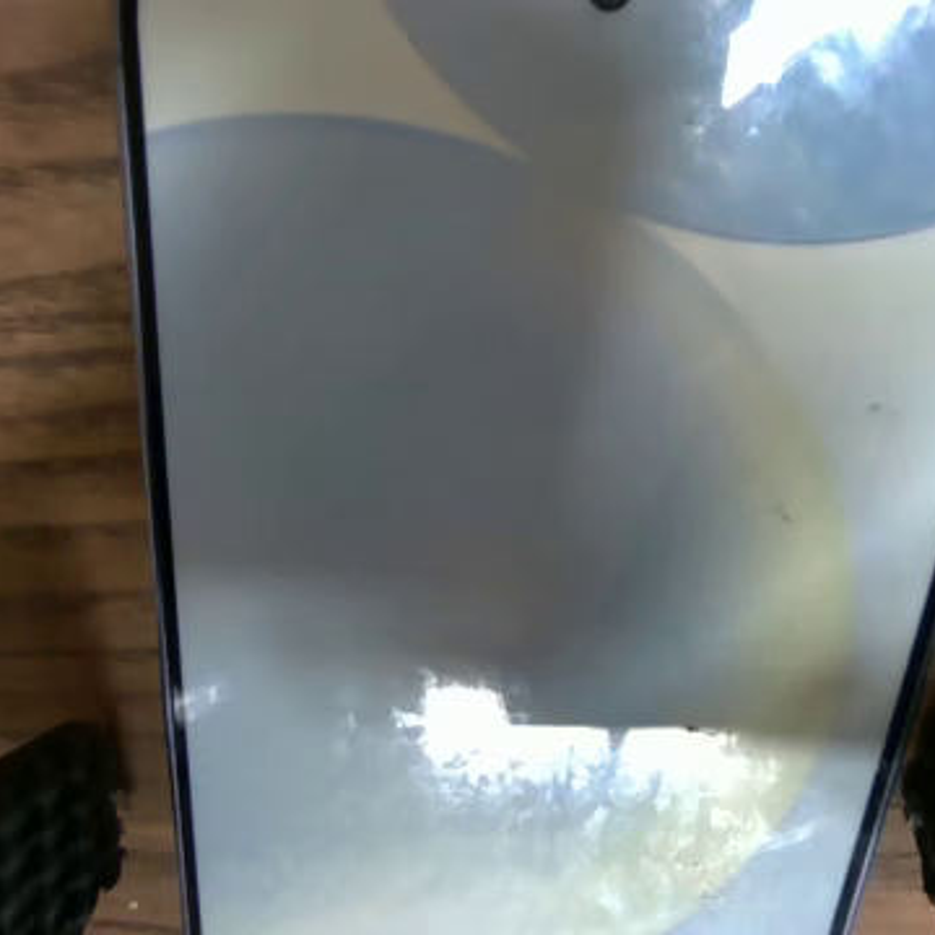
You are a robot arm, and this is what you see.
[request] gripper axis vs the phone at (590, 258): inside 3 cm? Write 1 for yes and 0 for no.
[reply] 0
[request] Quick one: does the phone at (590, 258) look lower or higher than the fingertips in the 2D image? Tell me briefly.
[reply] In the 2D image, the phone at (590, 258) appears higher than the fingertips.
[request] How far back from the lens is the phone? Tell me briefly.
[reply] About 7.6 cm from the camera.
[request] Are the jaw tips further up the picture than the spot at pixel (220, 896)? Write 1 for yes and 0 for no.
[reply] 1.
